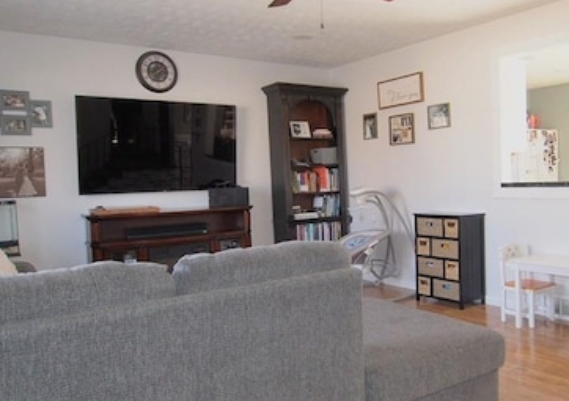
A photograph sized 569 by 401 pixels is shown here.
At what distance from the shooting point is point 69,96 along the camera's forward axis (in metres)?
5.20

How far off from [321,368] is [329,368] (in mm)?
31

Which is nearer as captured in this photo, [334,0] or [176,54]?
[334,0]

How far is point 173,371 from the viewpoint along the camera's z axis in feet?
5.11

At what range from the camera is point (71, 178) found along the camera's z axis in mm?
5211

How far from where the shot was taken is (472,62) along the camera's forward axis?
4711mm

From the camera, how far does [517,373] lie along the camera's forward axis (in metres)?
2.94

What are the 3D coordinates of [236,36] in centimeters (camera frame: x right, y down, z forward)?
(-40, -145, 508)

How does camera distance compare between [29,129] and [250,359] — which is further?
[29,129]

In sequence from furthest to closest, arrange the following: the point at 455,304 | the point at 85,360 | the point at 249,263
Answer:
the point at 455,304 → the point at 249,263 → the point at 85,360

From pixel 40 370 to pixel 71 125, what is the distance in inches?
163

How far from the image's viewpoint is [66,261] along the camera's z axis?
204 inches

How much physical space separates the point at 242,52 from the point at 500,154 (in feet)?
9.08

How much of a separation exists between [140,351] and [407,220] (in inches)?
173

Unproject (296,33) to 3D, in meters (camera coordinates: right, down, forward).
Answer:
(0.12, -1.47, 4.94)

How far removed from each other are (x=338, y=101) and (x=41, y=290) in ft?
16.6

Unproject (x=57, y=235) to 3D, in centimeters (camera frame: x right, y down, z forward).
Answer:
(-195, 31, 515)

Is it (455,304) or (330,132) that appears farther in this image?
(330,132)

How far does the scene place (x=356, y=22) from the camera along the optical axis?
15.1ft

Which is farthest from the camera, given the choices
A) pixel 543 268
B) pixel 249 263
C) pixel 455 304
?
pixel 455 304

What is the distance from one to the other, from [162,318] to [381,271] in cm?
444

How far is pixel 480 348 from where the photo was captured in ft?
6.99

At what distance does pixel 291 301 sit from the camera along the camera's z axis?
5.70ft
